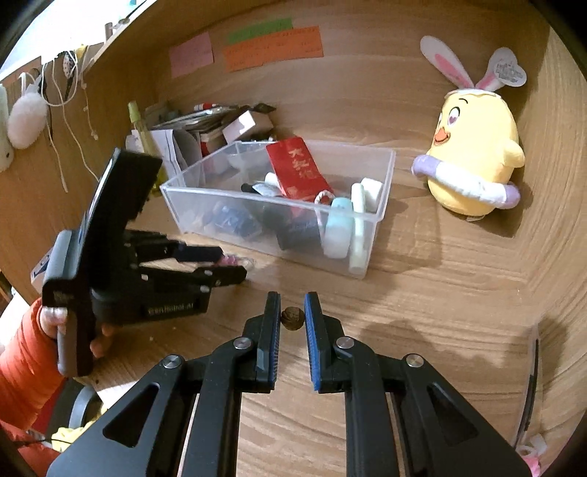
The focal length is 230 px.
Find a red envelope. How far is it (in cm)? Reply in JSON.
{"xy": [297, 172], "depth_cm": 28.1}
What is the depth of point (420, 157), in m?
0.238
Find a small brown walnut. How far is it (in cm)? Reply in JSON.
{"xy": [292, 318], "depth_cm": 12.1}
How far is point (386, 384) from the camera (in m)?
0.063
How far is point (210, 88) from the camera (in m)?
0.406
